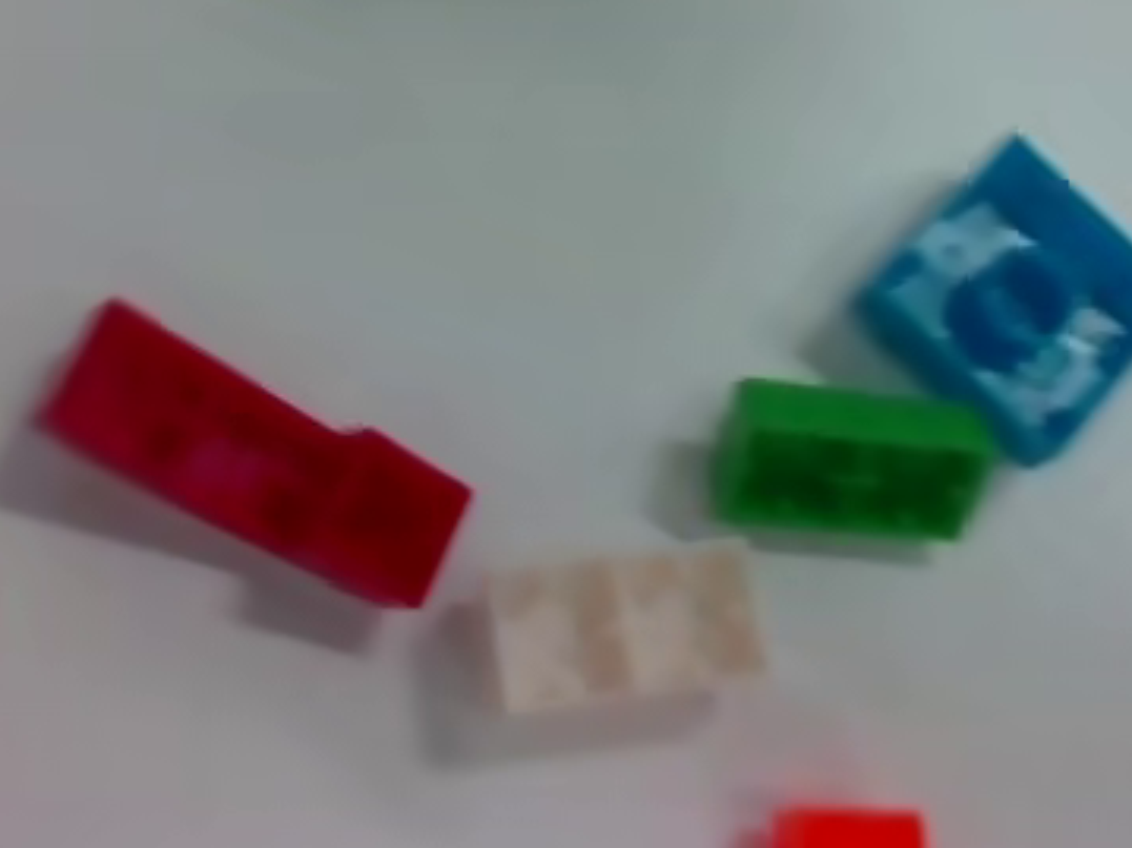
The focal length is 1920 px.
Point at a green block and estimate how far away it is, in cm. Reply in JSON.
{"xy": [811, 458], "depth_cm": 23.5}
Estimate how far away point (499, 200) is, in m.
0.250
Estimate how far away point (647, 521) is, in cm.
23.7
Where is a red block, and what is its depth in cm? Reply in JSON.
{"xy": [345, 505], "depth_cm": 22.3}
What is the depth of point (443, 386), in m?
0.238
